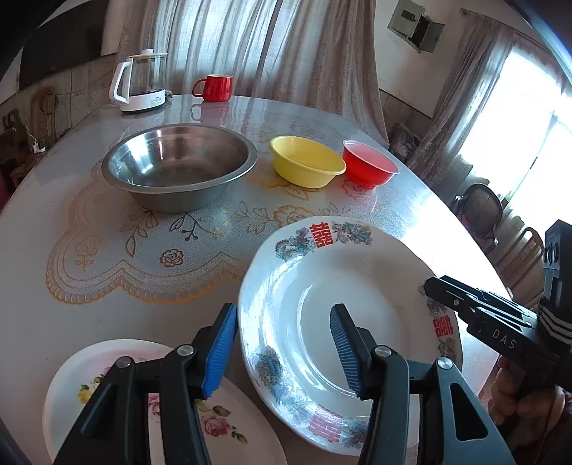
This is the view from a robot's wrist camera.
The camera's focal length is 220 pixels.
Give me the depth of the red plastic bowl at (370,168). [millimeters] around 315mm
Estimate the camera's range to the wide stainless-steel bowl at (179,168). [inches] around 9.7in
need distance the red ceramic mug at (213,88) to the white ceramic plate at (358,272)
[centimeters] around 63.8cm
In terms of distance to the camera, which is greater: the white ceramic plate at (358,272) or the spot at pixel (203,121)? the spot at pixel (203,121)
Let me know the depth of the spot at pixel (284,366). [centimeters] around 12.1cm
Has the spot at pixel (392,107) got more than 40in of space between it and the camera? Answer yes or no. yes
